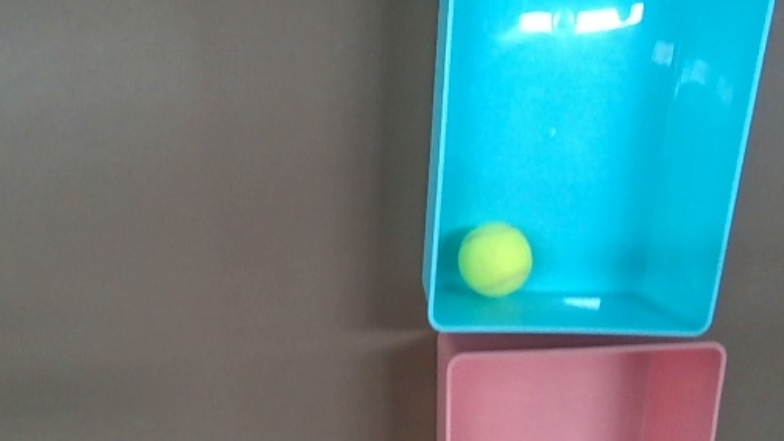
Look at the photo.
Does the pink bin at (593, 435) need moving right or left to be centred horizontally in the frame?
Left.
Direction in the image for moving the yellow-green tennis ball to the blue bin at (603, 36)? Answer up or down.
Up.
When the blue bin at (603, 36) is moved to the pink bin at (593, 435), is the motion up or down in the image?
Down.
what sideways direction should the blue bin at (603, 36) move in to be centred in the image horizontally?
Left.
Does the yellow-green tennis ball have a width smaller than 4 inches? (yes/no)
Yes.
